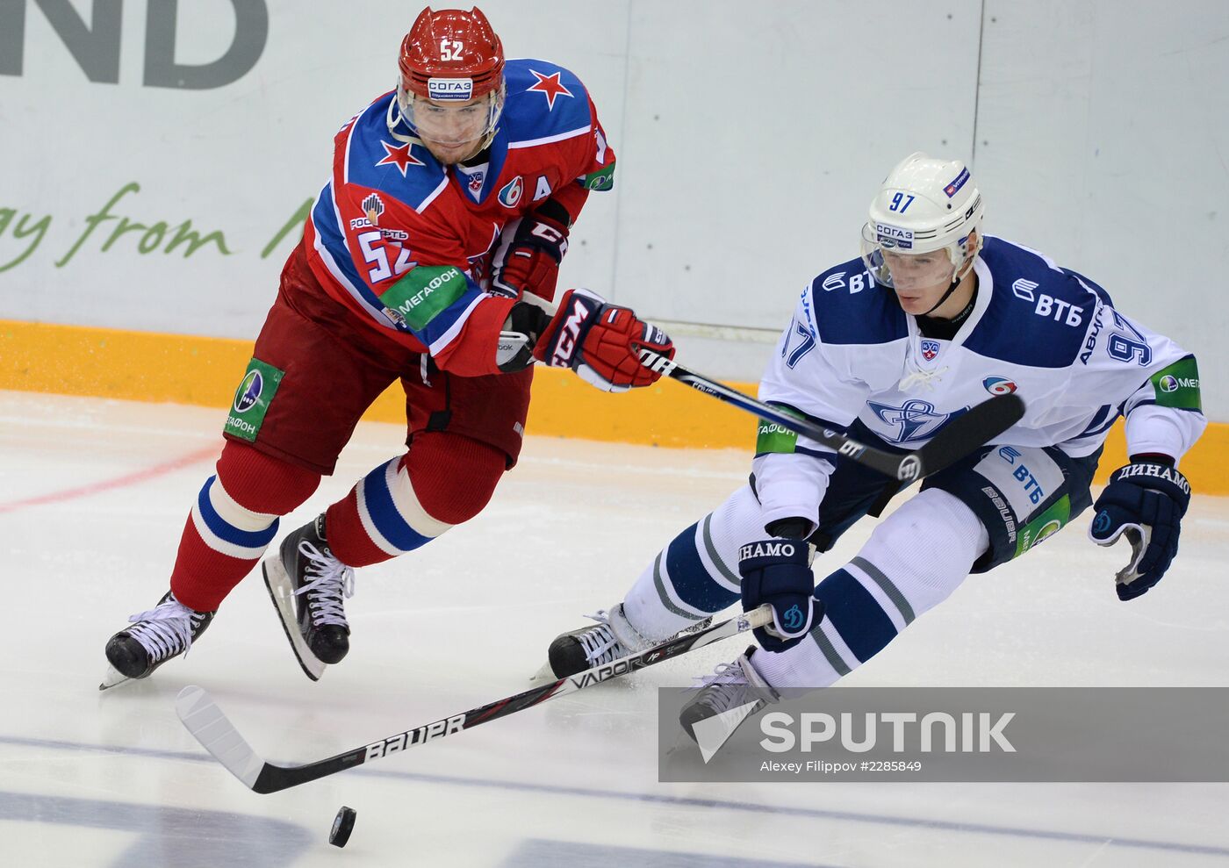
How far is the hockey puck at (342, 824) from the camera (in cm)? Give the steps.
Endpoints: (349, 807), (336, 846)
Actual span: about 9.6 cm
Span in pixels = sqrt((349 - 336)^2 + (846 - 807)^2) = 41 px
Focal length: about 12170 px
Depth = focal length * actual span / span in pixels = 12170 * 9.6 / 41 = 2849.6 cm
